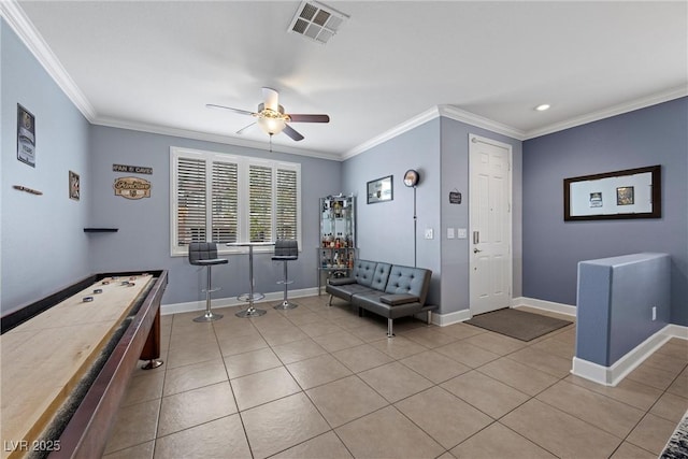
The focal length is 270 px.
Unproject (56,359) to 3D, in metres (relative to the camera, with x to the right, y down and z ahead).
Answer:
(-1.11, 0.50, 1.06)

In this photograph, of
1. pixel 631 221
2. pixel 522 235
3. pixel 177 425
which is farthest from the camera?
pixel 522 235

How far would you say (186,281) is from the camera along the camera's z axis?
4.62 m

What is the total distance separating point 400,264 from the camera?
14.9ft

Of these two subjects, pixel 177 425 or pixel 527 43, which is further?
pixel 527 43

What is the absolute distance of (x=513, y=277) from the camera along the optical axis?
475cm

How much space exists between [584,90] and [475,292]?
9.67 feet

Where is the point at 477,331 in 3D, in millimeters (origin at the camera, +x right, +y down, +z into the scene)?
(1762, 1344, 3609)

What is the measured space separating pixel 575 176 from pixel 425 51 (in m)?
3.33

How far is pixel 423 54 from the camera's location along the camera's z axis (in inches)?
104

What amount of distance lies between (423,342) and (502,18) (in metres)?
3.25

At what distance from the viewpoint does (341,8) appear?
6.84 feet

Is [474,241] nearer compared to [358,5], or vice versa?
[358,5]

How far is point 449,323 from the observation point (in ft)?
12.8

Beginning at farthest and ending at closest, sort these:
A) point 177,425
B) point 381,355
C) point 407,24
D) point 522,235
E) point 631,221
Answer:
point 522,235
point 631,221
point 381,355
point 407,24
point 177,425

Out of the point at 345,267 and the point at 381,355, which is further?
the point at 345,267

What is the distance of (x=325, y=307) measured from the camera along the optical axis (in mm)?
4809

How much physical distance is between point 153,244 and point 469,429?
15.7 ft

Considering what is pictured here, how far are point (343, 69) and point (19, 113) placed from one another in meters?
2.80

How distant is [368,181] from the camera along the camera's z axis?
5.35m

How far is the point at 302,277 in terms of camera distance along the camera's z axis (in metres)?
5.65

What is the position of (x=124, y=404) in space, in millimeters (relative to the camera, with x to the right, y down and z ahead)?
(-1697, 1353, 2117)

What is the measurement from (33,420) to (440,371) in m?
2.69
